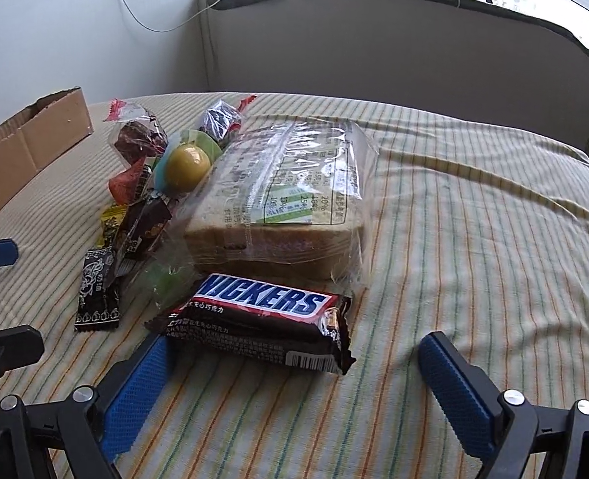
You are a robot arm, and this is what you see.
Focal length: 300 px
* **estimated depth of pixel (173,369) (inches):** 4
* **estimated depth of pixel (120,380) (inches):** 3
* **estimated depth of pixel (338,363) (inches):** 4
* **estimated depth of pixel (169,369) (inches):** 4
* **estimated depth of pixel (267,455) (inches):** 3
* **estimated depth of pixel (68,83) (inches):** 15
